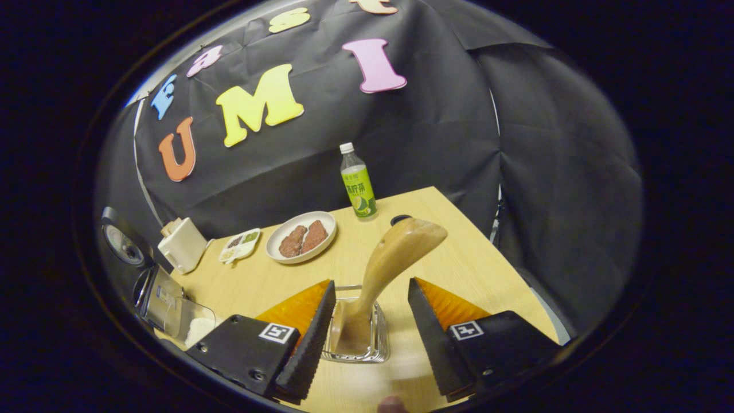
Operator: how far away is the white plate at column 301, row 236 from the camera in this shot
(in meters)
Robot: 0.453 m
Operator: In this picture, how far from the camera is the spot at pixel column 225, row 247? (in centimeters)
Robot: 49.3 cm
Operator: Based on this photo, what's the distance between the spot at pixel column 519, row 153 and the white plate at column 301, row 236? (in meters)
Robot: 0.814 m
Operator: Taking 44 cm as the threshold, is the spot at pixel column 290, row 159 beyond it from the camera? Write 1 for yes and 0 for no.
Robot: 1
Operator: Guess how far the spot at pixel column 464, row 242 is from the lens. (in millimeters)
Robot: 297 mm
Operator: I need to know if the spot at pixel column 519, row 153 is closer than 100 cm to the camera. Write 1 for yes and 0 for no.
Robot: 1
